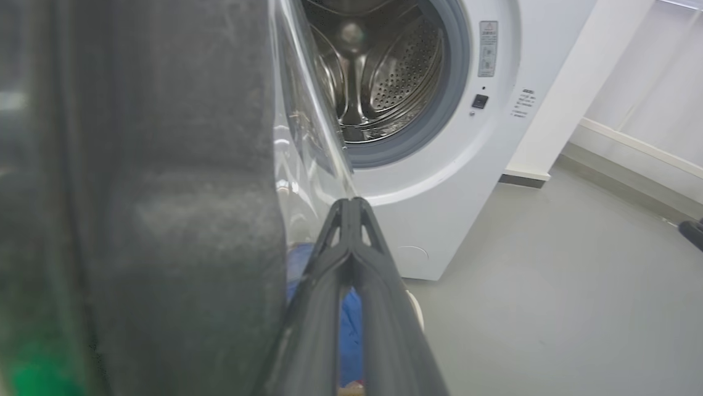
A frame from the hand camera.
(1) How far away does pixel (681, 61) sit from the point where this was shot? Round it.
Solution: 132 centimetres
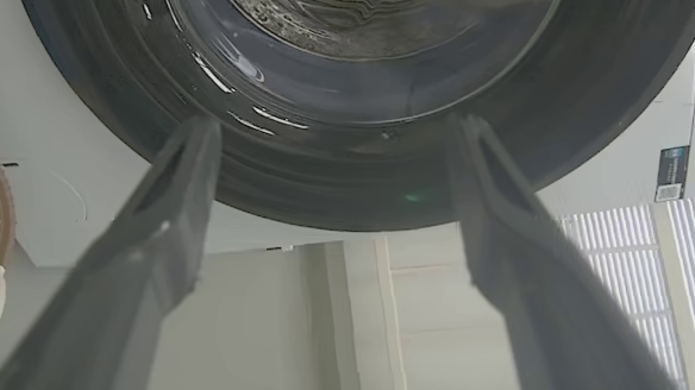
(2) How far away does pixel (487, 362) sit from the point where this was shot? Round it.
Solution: 216 centimetres
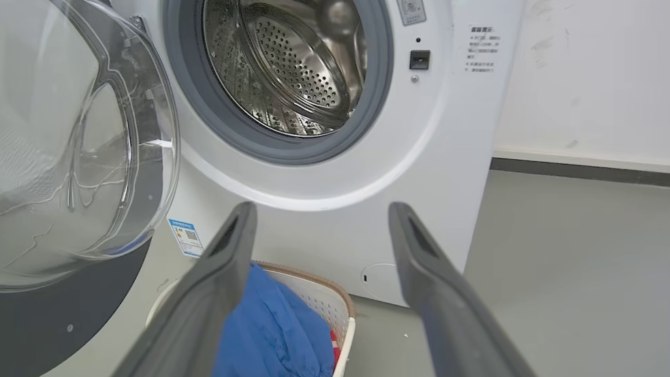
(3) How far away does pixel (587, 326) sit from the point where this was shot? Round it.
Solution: 63 centimetres
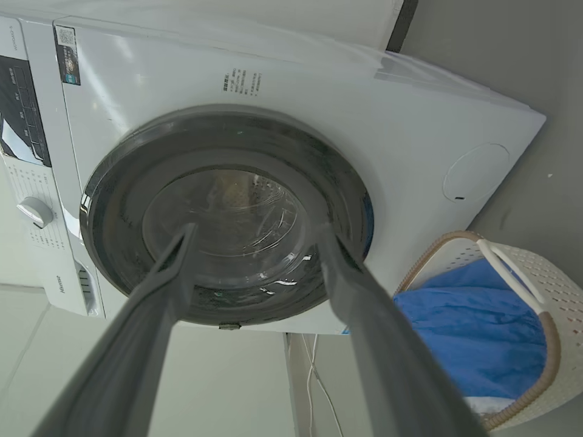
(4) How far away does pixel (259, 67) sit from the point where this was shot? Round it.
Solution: 37 centimetres
